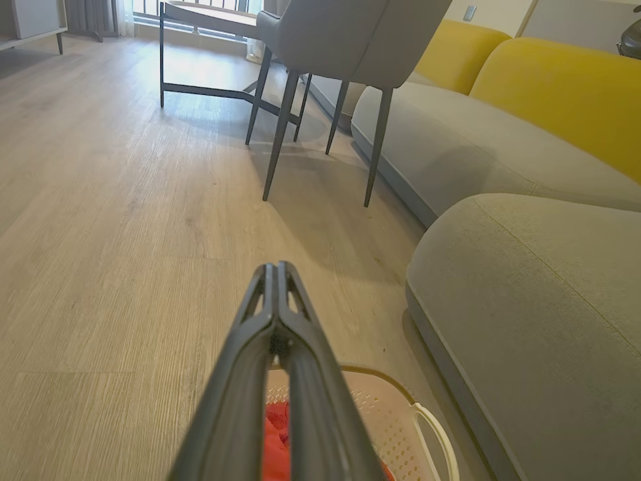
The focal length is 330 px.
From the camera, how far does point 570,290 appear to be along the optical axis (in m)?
0.46

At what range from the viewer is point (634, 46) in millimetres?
1370

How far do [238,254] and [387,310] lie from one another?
406 mm

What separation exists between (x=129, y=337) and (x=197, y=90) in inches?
54.23

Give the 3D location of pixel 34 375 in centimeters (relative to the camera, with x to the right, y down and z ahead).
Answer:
(-47.5, 22.7, 48.9)

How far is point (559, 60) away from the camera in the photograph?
1.43 m

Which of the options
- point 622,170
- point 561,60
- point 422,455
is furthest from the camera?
point 561,60

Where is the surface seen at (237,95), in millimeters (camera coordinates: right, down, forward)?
(-436, -766, 1651)

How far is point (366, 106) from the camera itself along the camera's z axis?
1.62 metres

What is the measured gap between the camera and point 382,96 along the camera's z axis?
1.10 meters

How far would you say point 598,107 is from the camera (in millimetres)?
1277

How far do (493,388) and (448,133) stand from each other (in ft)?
2.68

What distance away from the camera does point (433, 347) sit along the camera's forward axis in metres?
0.67

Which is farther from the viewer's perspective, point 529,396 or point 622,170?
point 622,170

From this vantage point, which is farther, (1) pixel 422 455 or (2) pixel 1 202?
(2) pixel 1 202

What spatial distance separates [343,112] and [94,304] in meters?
1.62

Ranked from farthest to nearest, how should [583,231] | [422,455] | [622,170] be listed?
[622,170] > [583,231] > [422,455]

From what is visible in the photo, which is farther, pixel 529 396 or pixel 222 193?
pixel 222 193

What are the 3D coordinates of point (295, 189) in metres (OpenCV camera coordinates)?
(-0.095, -0.192, 1.211)

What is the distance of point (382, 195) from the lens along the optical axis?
4.407 feet

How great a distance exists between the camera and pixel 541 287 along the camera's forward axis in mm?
487

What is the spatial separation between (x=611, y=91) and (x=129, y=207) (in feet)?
5.61

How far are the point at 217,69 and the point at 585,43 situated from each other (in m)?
2.28
